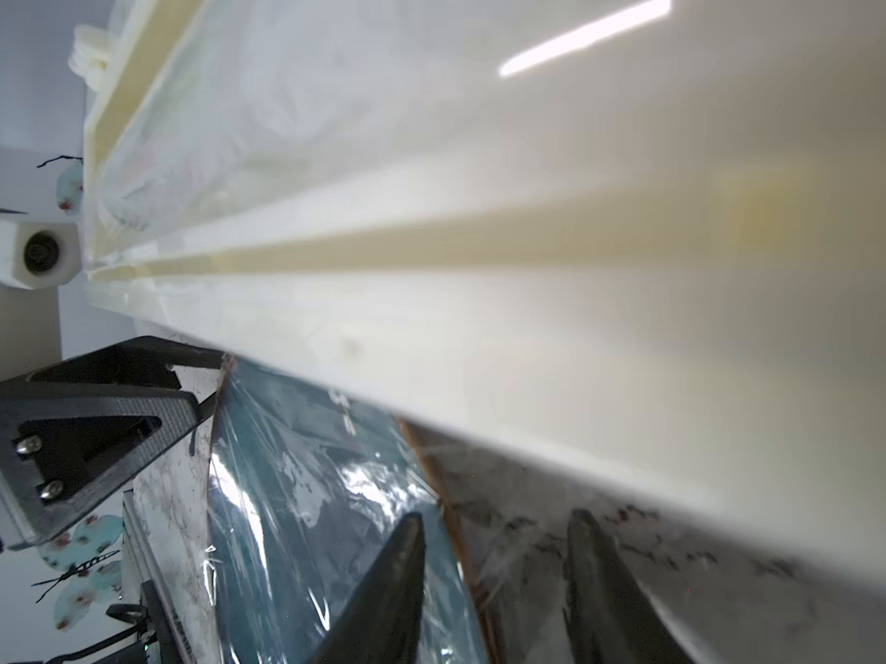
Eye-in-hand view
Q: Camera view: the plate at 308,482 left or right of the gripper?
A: left
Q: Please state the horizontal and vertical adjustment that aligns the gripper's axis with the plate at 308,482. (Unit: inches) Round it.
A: 3 in left, 2 in down
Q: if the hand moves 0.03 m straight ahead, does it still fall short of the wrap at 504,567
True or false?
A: false
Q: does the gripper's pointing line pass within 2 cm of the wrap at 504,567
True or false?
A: false
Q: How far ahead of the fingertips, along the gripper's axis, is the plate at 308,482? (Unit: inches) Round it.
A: 2 in
